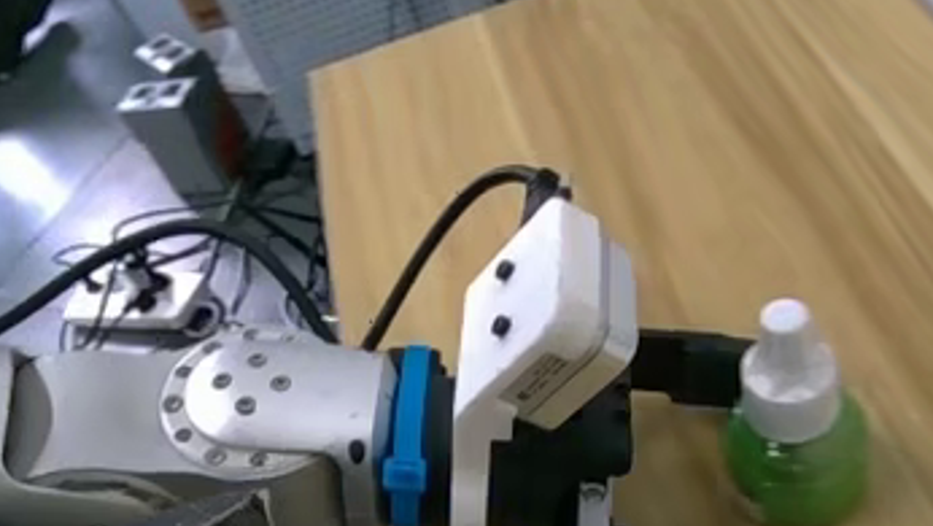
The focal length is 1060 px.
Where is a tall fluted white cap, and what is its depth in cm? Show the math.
Position in the image: (788, 403)
Edge pixels: (742, 372), (837, 372)
Span in the image = 837 - 742 = 95 px
Actual span ≈ 2.7 cm
Distance = focal length · actual span / span in the image = 1060 · 2.7 / 95 = 30.1 cm
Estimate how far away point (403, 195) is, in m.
0.495
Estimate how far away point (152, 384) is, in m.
0.310
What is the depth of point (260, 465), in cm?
30.0
